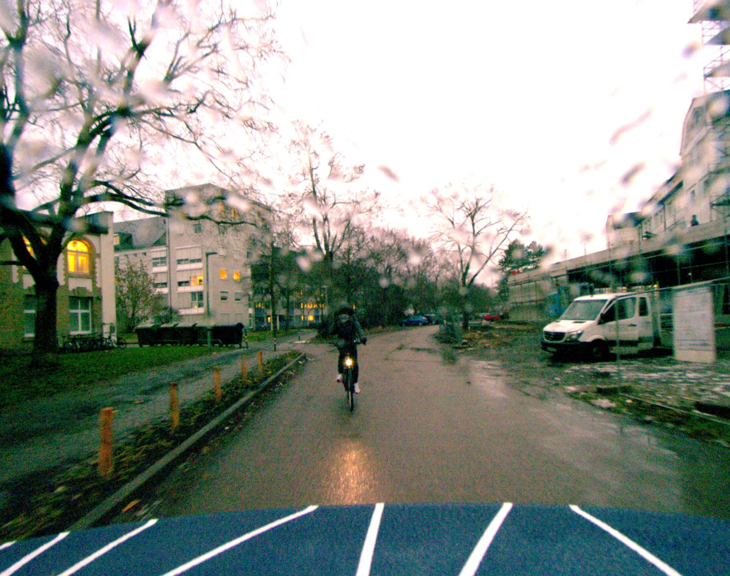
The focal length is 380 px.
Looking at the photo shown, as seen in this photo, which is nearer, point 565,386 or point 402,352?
point 565,386

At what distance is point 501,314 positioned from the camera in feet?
159

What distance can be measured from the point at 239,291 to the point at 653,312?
54885 millimetres

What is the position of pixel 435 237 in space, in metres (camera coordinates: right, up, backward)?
(5.27, 3.64, -27.85)

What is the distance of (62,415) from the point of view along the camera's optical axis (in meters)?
6.49

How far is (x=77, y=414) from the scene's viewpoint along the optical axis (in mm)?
6529

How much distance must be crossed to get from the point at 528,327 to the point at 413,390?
1081 inches

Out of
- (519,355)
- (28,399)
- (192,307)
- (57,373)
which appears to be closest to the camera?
(28,399)

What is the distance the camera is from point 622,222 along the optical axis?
71597 mm

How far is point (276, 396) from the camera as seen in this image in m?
8.16

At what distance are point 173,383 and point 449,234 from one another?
21.5 metres

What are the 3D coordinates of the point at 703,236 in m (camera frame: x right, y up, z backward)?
(18.20, 2.73, -19.76)

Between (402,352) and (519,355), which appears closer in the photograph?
(519,355)

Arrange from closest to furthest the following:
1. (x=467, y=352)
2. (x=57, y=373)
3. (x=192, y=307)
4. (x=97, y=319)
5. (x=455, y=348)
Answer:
(x=57, y=373) → (x=467, y=352) → (x=455, y=348) → (x=97, y=319) → (x=192, y=307)

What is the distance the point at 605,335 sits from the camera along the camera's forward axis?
38.9 feet

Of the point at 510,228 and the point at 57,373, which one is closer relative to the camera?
the point at 57,373

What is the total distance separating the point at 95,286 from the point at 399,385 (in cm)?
2314

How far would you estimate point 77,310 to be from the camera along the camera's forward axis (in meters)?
23.7

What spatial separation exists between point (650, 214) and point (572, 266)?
44.7 m

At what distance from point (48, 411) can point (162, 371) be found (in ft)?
15.4

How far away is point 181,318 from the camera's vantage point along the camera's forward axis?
53251 mm

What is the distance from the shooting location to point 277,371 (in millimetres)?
10851

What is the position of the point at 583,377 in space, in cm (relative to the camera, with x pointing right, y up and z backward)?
(589, -241, -977)
